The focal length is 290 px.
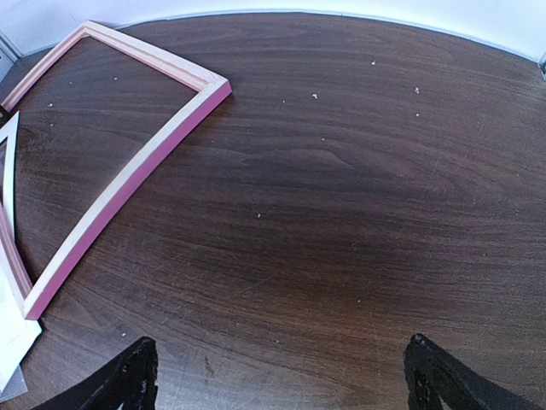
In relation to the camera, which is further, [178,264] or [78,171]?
[78,171]

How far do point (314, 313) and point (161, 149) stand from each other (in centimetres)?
20.4

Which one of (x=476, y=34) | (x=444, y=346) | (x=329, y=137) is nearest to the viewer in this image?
(x=444, y=346)

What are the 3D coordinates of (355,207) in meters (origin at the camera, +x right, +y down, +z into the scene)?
(0.064, 0.003, 0.231)

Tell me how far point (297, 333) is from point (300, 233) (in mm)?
78

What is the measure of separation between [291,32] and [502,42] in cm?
32.7

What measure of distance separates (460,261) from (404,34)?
0.934 ft

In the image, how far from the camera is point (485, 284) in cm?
19.2

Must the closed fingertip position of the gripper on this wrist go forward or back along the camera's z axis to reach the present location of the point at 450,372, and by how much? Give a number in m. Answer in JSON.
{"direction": "back", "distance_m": 0.030}

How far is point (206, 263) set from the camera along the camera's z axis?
0.749ft

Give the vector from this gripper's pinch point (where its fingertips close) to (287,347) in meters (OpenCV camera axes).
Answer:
(0.006, 0.052, 0.105)

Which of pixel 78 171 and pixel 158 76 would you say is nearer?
pixel 78 171

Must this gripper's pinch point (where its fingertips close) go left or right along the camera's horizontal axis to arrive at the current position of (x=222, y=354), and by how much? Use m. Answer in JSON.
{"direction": "left", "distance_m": 0.044}

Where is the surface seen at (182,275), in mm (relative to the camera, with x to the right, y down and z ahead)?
(-78, 60, 227)

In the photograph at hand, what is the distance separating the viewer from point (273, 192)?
0.801 ft

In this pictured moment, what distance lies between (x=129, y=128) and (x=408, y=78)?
0.319 meters

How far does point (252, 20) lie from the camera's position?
343 millimetres

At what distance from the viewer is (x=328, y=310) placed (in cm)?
20.4

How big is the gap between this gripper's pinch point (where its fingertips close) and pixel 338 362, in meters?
0.123

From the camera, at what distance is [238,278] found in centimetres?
22.1

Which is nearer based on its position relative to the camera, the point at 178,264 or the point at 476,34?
the point at 178,264

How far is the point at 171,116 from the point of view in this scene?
0.292 meters

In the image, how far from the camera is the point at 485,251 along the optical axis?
0.202 metres

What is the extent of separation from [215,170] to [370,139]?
0.476 ft

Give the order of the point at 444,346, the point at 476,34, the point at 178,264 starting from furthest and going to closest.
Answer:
1. the point at 476,34
2. the point at 178,264
3. the point at 444,346

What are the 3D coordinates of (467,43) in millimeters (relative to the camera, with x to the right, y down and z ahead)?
(261, -219, 293)

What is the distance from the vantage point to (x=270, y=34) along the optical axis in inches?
12.79
